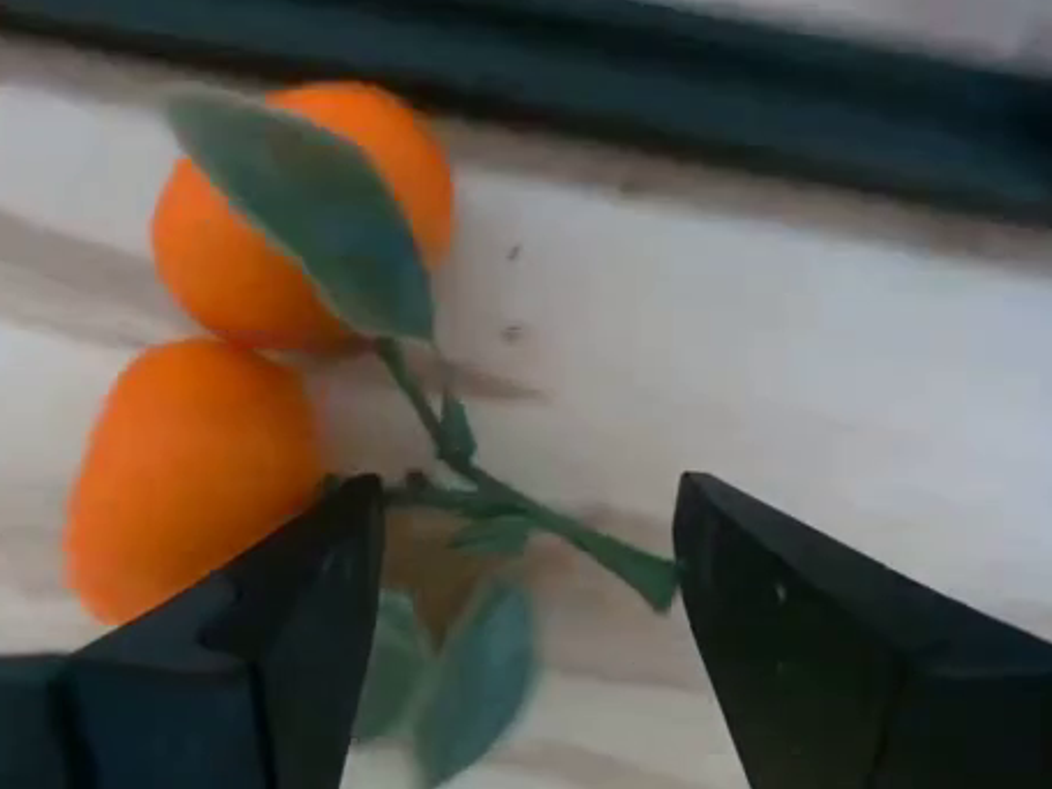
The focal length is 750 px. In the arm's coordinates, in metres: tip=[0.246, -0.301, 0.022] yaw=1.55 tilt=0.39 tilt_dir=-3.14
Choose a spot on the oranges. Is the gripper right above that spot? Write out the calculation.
Oranges: pixel (254, 342)
Where the gripper would land: (518, 486)
Error right in the picture ~ -0.044 m
Error up in the picture ~ 0.024 m
Picture right, in the arm's axes = (cos(yaw), sin(yaw)) = (cos(1.55), sin(1.55)) = (0.021, 1.000)
Picture up, in the arm's axes = (-sin(yaw), cos(yaw)) = (-1.000, 0.021)
Move = error right * picture right + error up * picture up = -0.044 * (0.021, 1.000) + 0.024 * (-1.000, 0.021) = (-0.025, -0.043) m
New position = tip + move = (0.246, -0.301) + (-0.025, -0.043) = (0.221, -0.344) m
Distance to move = sqrt((-0.025)**2 + (-0.043)**2) = 0.050 m
Lined up (within 0.02 m)? 0.050 >= 0.02, so no
